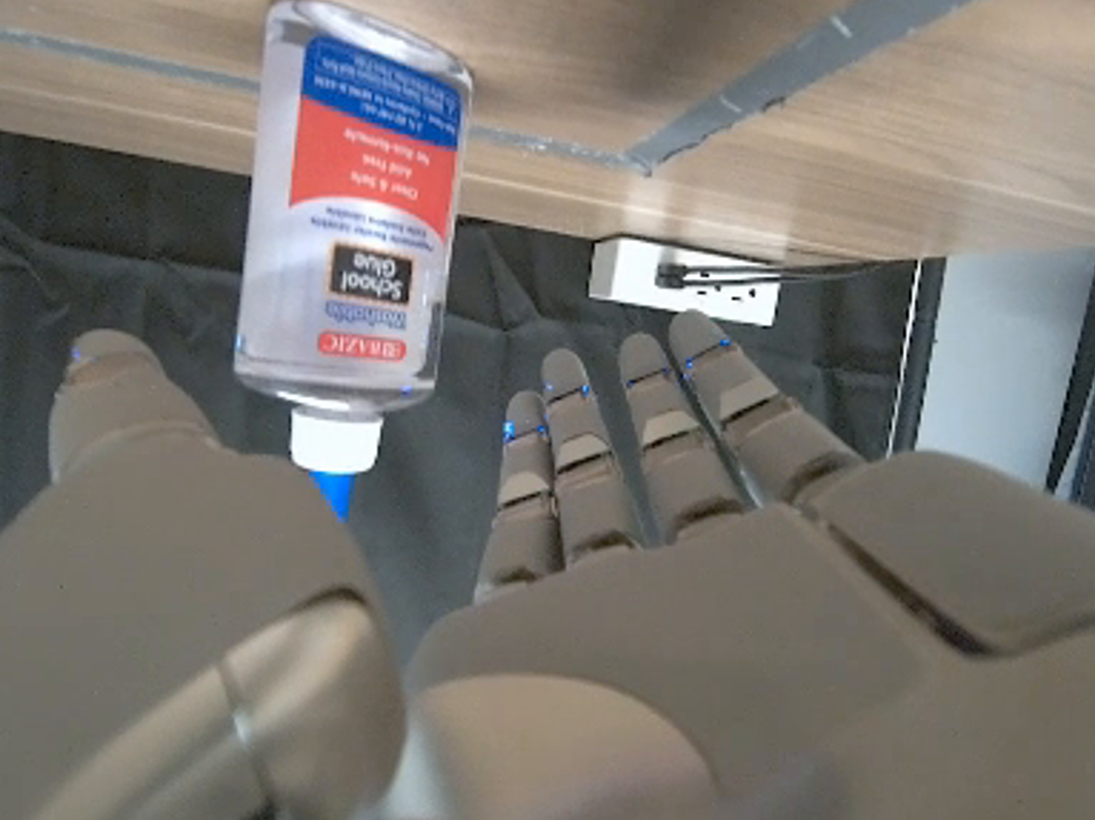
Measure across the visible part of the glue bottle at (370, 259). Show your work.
True size ≈ 5.6 cm
Edge pixels: (246, 248), (446, 267)
Size in the image = √((446 - 246)² + (267 - 248)²) = 201 px
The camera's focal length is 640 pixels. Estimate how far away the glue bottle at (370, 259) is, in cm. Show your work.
Distance from the camera = focal length × true size / size in the image = 640 × 5.6 / 201 = 17.8 cm
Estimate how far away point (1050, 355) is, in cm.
142.3
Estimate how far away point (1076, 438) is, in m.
1.406
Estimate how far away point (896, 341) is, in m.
0.570
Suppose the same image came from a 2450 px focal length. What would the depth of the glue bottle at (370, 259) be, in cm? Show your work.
Distance from the camera = focal length × true size / size in the image = 2450 × 5.6 / 201 = 68.3 cm
